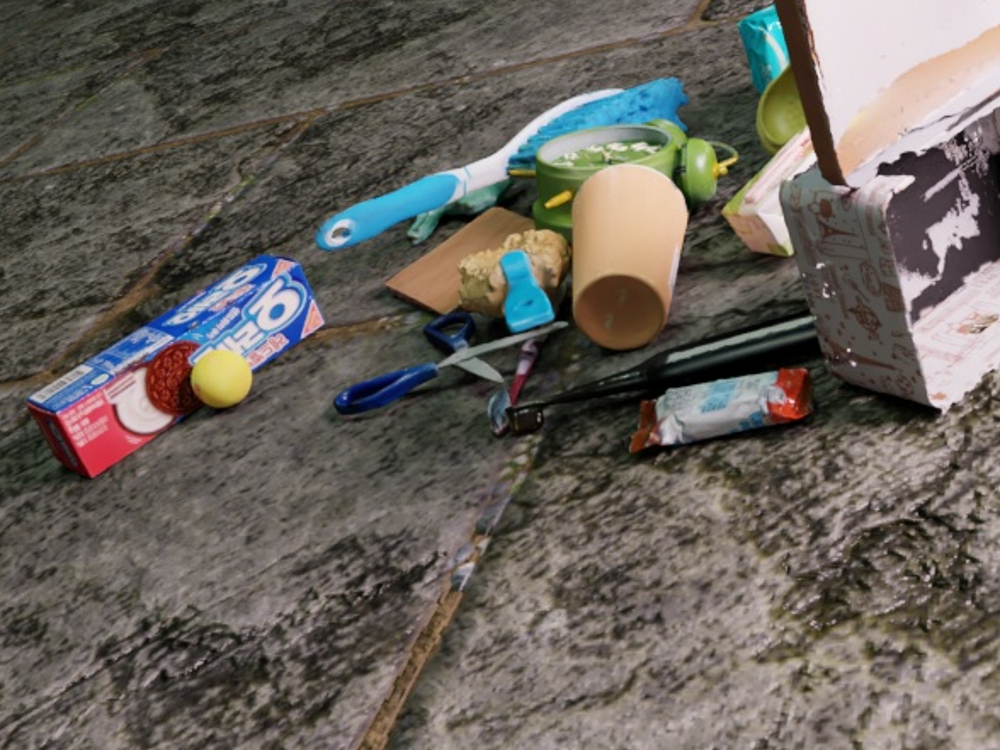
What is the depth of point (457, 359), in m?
0.998
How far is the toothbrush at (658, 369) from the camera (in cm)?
90.1
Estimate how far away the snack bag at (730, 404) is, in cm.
84.4
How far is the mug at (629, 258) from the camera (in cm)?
100.3
